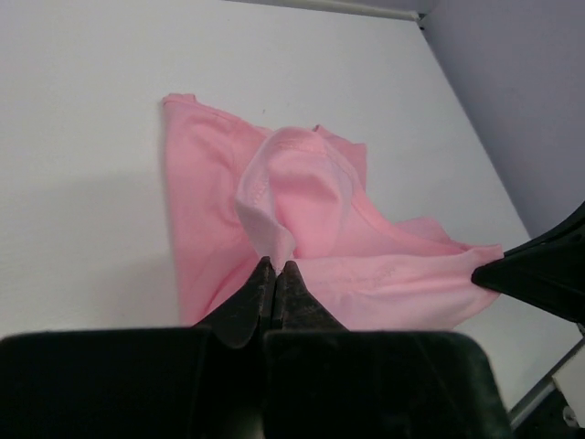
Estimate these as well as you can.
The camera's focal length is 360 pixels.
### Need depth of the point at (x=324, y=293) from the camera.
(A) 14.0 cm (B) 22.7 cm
(B)

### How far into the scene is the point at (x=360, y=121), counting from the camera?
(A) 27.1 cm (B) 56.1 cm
(B)

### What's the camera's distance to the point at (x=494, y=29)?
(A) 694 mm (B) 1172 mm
(A)

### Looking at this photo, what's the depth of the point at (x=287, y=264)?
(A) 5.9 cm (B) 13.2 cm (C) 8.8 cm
(B)

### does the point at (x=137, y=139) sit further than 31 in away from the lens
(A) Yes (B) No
(B)

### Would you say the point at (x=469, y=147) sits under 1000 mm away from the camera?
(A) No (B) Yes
(B)

